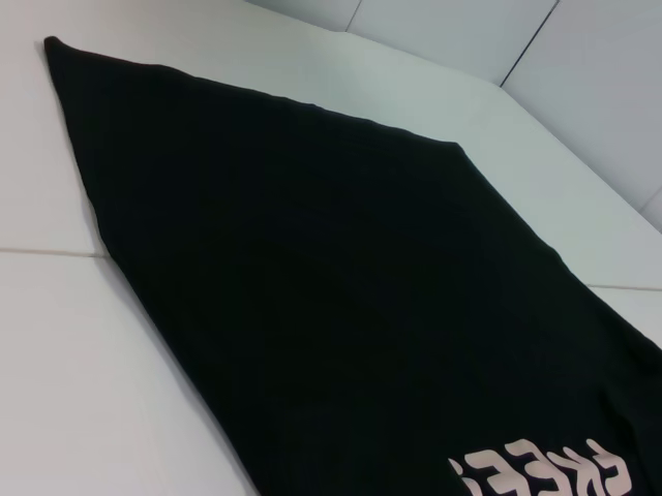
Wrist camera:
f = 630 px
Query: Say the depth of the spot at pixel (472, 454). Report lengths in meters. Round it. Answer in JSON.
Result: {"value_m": 0.40}
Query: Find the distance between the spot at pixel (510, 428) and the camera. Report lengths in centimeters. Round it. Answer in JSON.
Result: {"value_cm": 44}
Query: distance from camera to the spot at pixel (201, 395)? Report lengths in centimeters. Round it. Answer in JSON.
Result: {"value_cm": 34}
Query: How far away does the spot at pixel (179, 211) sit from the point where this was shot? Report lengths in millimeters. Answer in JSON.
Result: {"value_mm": 464}
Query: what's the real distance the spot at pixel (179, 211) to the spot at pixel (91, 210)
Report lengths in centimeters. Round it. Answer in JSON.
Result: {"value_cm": 6}
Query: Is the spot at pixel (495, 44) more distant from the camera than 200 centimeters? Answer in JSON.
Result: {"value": false}
